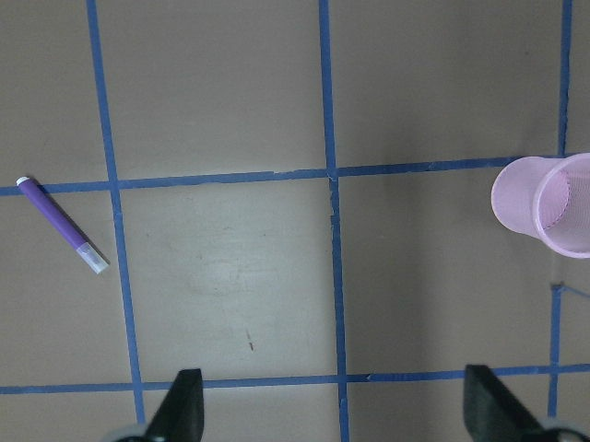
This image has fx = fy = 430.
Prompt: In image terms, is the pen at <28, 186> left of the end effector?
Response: yes

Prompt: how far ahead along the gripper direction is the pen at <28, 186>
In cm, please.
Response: 31.2 cm

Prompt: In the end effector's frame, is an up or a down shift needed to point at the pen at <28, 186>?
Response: up

